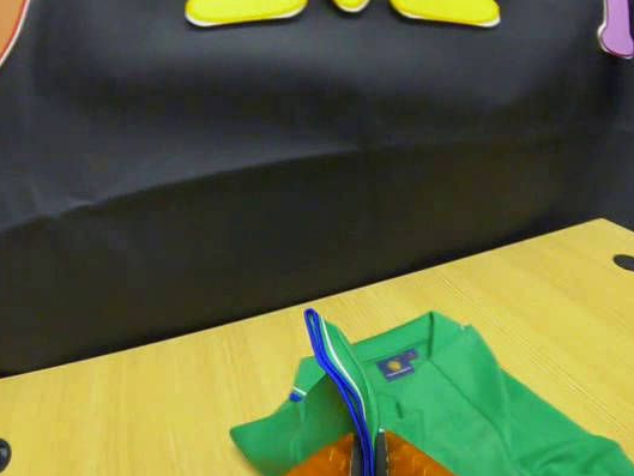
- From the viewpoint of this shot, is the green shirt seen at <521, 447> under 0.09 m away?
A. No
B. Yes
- A.
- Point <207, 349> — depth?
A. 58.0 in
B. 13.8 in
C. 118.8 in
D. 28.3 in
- B.
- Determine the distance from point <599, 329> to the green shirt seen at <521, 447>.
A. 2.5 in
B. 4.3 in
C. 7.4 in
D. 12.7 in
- C.
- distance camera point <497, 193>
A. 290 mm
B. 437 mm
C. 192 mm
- B.
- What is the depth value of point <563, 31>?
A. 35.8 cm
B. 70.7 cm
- A.
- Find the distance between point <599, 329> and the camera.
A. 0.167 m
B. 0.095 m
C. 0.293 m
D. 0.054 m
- C.
